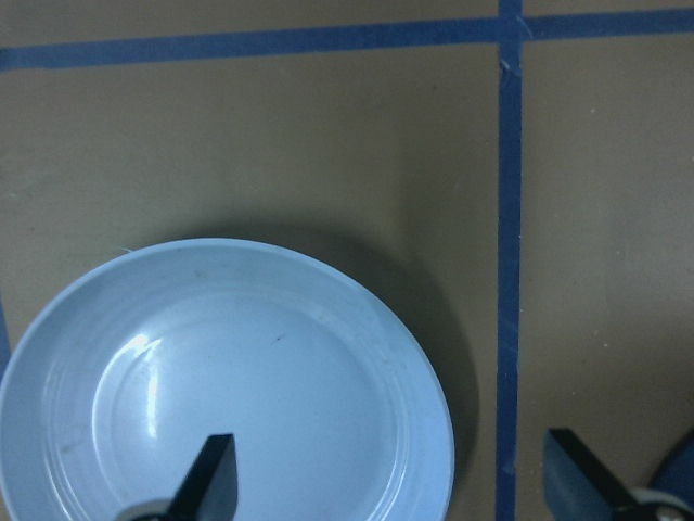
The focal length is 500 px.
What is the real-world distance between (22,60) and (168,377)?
0.15 m

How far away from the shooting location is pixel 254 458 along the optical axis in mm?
239

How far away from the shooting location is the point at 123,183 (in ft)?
0.72

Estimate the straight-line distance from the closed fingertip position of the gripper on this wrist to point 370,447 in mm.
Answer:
84

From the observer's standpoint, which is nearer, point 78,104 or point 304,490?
point 78,104

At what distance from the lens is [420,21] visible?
206 millimetres

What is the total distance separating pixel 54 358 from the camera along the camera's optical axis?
0.720 feet

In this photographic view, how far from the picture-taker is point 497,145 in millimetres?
215

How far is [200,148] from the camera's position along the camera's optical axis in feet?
0.71

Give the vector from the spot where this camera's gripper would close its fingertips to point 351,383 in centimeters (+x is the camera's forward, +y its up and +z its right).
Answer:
(7.2, 0.1, -1.1)

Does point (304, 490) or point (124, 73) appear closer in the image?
point (124, 73)

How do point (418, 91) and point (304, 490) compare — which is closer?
point (418, 91)

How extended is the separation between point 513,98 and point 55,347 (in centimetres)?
22.2

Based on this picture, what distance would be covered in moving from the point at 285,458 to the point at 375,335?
0.08 m

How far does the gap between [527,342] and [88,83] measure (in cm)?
22.3

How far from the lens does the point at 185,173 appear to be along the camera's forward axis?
8.60 inches

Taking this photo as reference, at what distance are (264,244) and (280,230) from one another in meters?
0.02

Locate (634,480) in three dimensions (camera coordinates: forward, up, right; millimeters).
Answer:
(244, -107, 139)

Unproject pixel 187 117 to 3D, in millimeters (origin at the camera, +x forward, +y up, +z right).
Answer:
(214, 61, -69)

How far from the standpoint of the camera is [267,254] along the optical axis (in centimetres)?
20.4

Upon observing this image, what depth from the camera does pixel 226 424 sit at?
23.5 cm

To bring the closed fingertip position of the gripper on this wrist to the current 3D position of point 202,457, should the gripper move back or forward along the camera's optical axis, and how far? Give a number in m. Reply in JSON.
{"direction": "back", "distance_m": 0.032}

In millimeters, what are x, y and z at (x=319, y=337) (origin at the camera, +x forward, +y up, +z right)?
(227, -34, -13)

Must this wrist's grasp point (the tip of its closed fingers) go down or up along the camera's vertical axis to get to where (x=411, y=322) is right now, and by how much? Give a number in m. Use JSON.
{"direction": "up", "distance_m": 0.029}

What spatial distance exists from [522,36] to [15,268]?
0.24m
